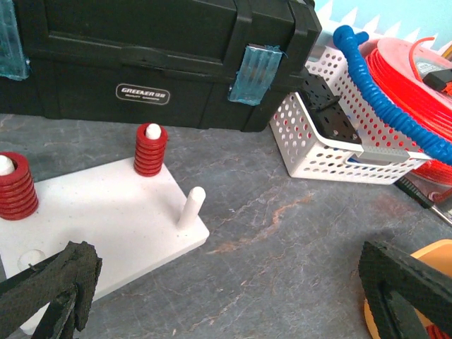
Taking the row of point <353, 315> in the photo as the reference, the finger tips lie above it.
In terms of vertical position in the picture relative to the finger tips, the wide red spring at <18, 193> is further up.
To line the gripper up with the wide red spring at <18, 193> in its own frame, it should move 16.1 centimeters left and 3.1 centimeters down.
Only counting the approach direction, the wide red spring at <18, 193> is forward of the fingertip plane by 10.4 centimeters.
